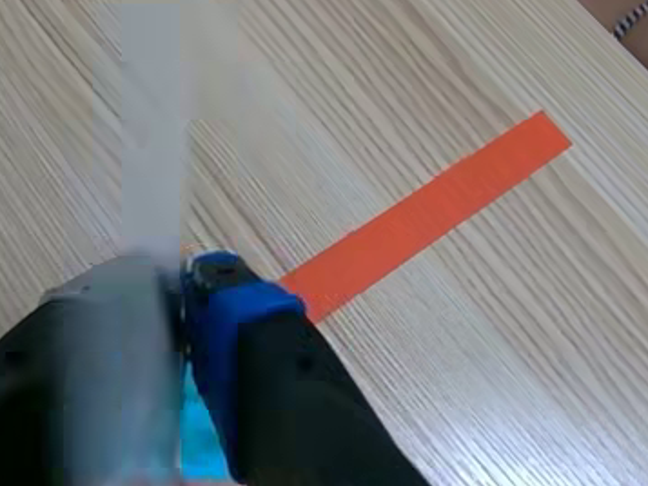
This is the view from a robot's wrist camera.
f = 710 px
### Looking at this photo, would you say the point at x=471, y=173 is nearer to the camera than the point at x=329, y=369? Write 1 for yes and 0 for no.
0

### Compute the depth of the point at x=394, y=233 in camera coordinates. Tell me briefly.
It's about 26.9 cm away.

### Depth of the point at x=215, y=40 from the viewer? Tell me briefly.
Close to 28.5 cm.

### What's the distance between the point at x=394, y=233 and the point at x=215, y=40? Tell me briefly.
10.6 cm

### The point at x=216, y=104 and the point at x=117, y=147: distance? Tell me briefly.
It comes to 4.3 cm.

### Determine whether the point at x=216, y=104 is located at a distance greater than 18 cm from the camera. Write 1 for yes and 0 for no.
1

